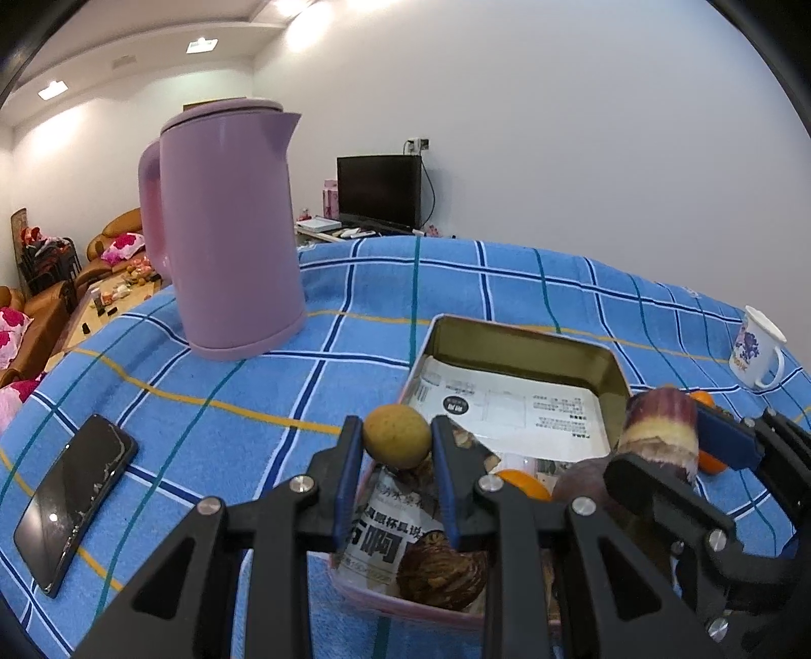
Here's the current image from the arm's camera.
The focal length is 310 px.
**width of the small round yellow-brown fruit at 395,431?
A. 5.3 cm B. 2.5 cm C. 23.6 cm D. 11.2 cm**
B

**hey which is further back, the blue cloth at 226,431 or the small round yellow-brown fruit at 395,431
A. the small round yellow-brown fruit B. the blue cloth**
B

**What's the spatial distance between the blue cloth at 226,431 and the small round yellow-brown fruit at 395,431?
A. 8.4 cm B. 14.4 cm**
B

